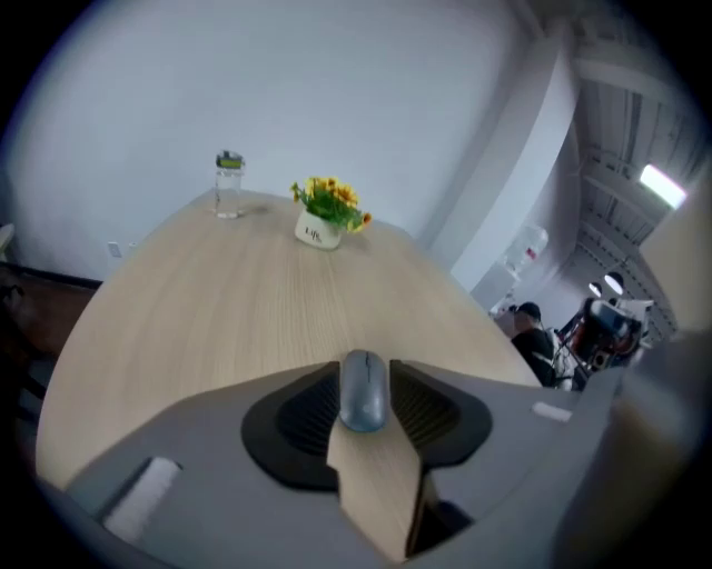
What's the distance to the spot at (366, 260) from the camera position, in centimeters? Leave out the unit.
47
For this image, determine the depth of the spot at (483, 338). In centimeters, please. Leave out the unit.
40
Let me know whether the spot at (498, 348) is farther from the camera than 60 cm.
No
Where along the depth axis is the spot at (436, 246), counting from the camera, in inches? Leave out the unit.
44
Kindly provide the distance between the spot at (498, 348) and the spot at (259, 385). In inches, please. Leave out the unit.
23
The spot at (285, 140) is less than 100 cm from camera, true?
Yes
